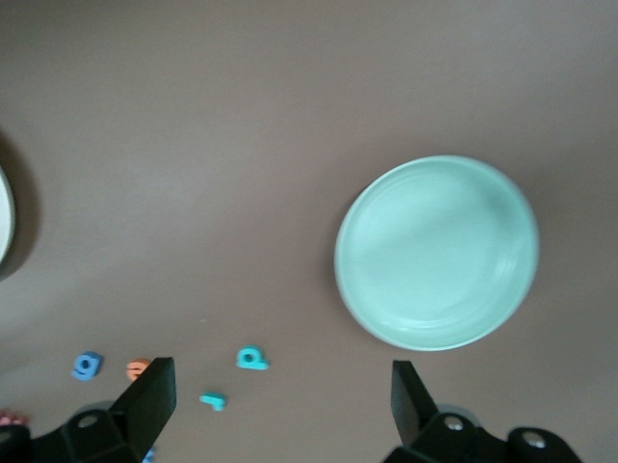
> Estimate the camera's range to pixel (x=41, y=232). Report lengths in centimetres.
About 40.1 centimetres.
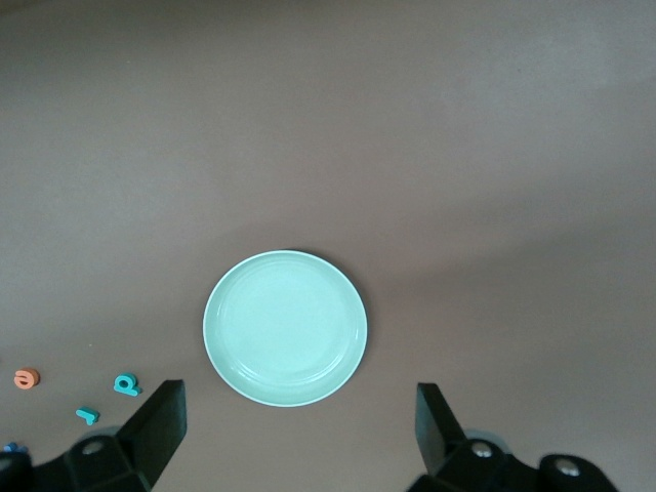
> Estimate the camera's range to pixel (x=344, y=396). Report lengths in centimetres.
About 52.1 centimetres.
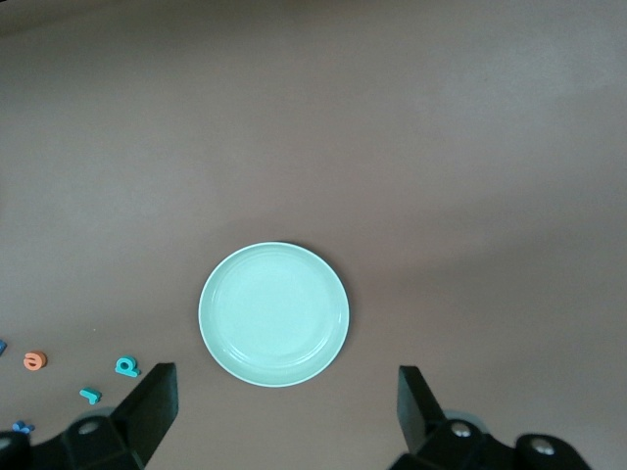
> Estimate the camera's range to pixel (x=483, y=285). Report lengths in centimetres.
About 51.9 centimetres.
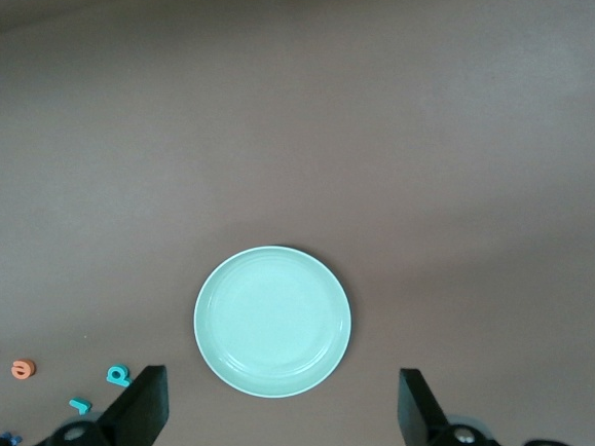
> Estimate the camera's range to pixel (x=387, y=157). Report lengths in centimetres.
About 49.9 centimetres.
